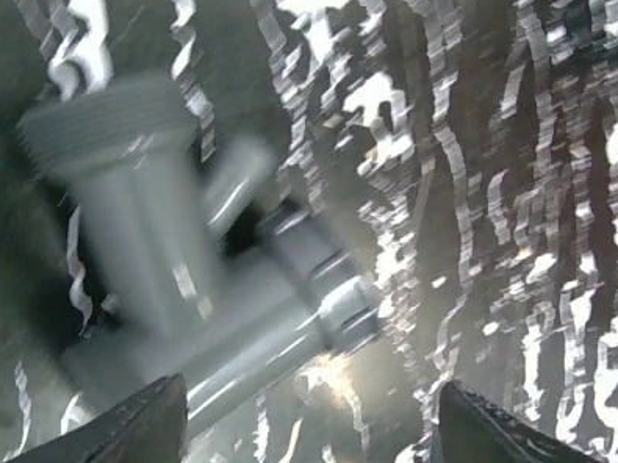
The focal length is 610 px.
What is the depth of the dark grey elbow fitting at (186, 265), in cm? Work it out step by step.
True size ≈ 11.4 cm
Edge pixels: (96, 94), (254, 395)
Apparent size = √((254 − 96)² + (395 − 94)²) = 340 px
Depth = focal length × true size / apparent size = 610 × 11.4 / 340 = 20.5 cm
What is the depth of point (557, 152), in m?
0.363
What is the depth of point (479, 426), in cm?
11.3
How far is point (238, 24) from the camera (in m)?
0.256
